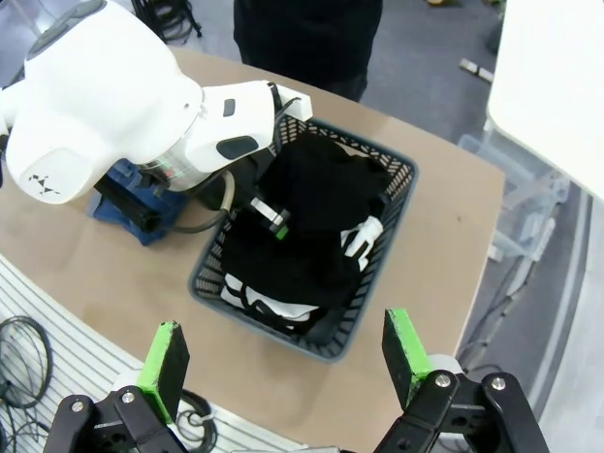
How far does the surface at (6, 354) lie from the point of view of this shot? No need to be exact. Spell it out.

sixty-three centimetres

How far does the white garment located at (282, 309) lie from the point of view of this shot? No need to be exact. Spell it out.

forty-five centimetres

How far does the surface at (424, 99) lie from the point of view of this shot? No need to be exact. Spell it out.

one hundred sixty-eight centimetres

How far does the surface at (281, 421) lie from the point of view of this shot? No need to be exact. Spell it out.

fifty centimetres

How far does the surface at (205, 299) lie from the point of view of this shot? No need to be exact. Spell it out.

forty-four centimetres

